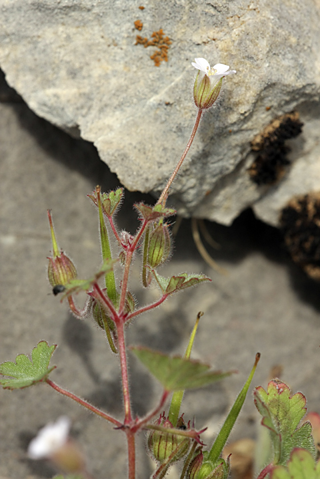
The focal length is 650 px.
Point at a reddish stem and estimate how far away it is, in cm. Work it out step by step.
Pixel: (124, 372)
Edges: (120, 320), (128, 424)
Apparent size = sqrt((128 - 120)^2 + (424 - 320)^2) = 104 px
Real size: about 1.9 cm
Distance from the camera = focal length * real size / apparent size = 650 * 1.9 / 104 = 11.9 cm
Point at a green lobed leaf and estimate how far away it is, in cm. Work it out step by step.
Pixel: (177, 370)
Edges: (132, 350), (229, 374)
Apparent size = sqrt((229 - 132)^2 + (374 - 350)^2) = 100 px
Real size: about 1.6 cm
Distance from the camera = focal length * real size / apparent size = 650 * 1.6 / 100 = 10.4 cm
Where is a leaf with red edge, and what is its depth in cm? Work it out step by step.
Pixel: (284, 420)
Edges: (270, 381), (288, 460)
Apparent size = sqrt((288 - 270)^2 + (460 - 381)^2) = 81 px
Real size: about 1.6 cm
Distance from the camera = focal length * real size / apparent size = 650 * 1.6 / 81 = 12.8 cm
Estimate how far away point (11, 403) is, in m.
0.171
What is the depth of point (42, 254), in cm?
18.3
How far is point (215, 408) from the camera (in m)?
0.188
